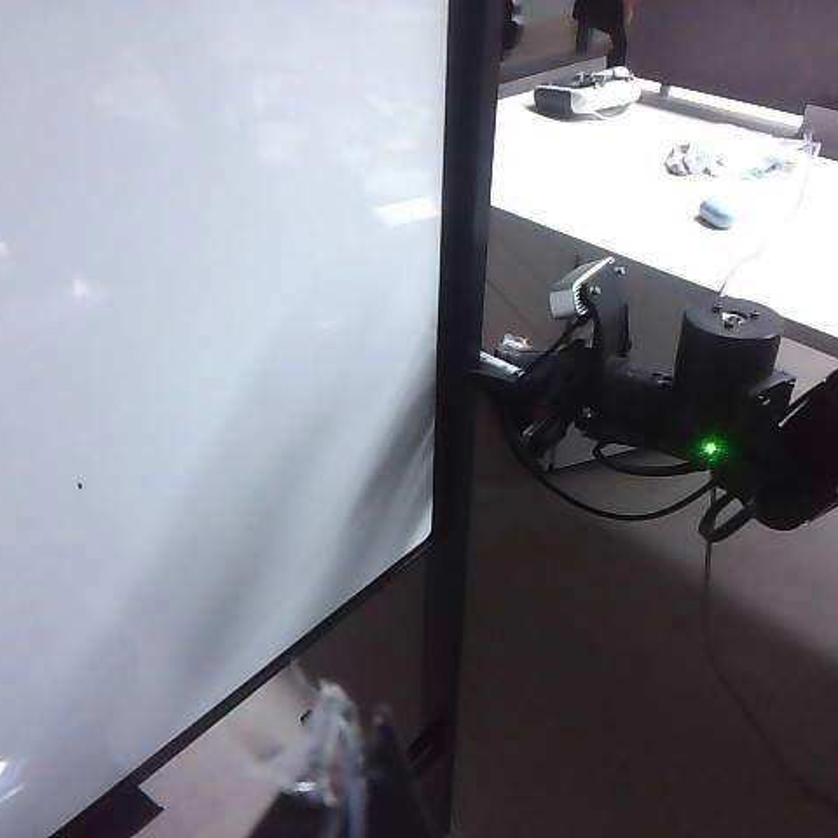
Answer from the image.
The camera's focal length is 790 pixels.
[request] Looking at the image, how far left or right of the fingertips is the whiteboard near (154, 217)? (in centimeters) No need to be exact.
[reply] 13cm to the left
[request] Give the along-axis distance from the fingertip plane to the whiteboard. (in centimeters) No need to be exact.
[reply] Approx. 32cm
